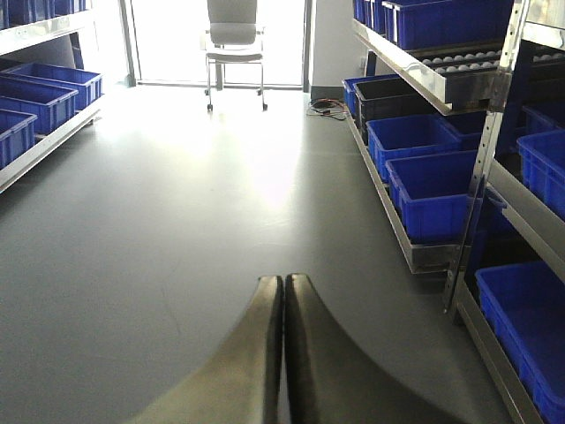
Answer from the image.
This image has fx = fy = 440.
Report the depth value at the spot at (70, 50).
A: 485.2 inches
B: 120.5 inches
C: 241.8 inches
D: 60.0 inches
Answer:
B
Report the depth value at the spot at (551, 105).
A: 85.0 inches
B: 47.7 inches
Answer:
B
Report the depth value at the spot at (196, 160).
A: 48.8 inches
B: 106.7 inches
Answer:
B
